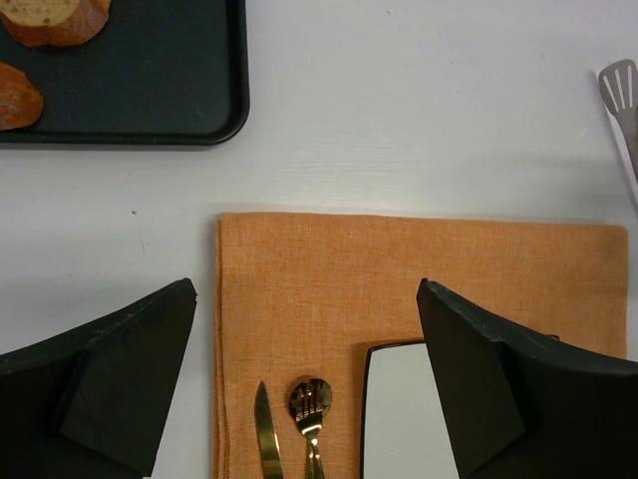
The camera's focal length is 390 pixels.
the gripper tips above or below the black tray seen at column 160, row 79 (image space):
Below.
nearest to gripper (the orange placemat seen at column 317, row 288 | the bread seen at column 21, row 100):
The orange placemat.
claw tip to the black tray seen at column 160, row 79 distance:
278 millimetres.
